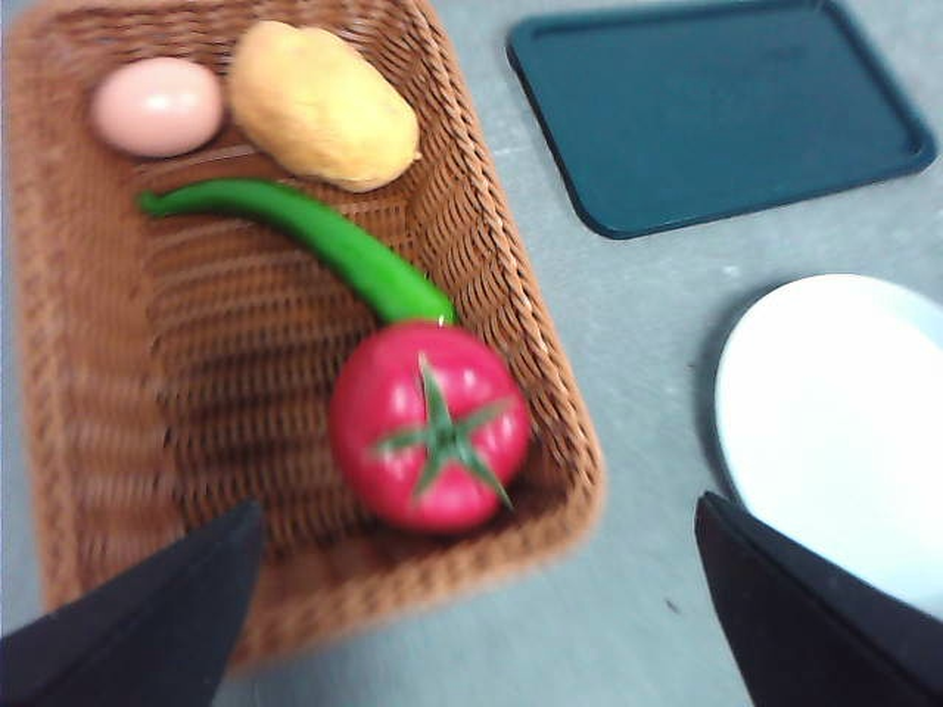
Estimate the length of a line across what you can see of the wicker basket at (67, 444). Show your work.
True span ~ 19.8 cm
Edge pixels: (19, 347), (543, 302)
Span in pixels = sqrt((543 - 19)**2 + (347 - 302)**2) = 526 px
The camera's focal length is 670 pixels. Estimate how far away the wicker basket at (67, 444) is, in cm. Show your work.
Depth = focal length * true span / span in pixels = 670 * 19.8 / 526 = 25.2 cm
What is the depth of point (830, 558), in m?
0.327
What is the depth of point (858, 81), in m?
0.469
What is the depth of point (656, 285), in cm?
37.6
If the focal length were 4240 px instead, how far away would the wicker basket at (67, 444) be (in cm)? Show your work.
Depth = focal length * true span / span in pixels = 4240 * 19.8 / 526 = 159.6 cm
